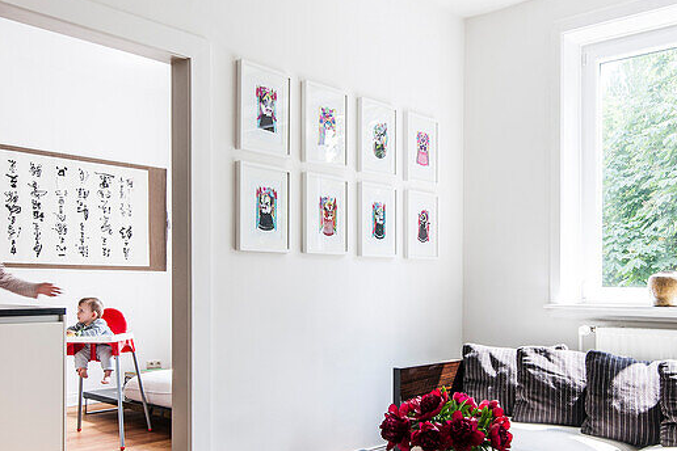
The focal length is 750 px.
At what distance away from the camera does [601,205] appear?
14.0ft

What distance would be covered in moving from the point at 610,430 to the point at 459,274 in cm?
166

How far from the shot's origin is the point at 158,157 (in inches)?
261

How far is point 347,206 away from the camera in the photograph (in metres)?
3.93

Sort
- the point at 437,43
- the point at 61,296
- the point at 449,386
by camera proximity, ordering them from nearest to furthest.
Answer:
1. the point at 449,386
2. the point at 437,43
3. the point at 61,296

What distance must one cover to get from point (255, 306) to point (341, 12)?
5.36 feet

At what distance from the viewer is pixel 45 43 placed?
5596mm

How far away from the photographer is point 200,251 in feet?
10.5

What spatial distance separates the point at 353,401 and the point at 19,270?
3.03m

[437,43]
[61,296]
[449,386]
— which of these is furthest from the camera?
[61,296]

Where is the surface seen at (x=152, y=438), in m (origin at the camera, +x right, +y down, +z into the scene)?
(-1.25, 1.45, 5.05)

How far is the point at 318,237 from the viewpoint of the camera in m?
3.75

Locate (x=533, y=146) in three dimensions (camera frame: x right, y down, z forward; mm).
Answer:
(1158, -464, 4382)

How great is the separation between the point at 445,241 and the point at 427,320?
51cm

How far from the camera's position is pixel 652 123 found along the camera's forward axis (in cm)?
406

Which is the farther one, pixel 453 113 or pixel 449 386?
pixel 453 113

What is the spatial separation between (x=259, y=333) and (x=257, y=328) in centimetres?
3

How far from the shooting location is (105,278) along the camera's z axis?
613 cm

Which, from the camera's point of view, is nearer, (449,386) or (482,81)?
(449,386)

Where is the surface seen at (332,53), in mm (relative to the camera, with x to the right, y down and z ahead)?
(-22, -886, 3912)

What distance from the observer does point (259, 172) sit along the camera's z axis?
11.4 ft

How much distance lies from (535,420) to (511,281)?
1.15 metres

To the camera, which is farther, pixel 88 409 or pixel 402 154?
pixel 88 409
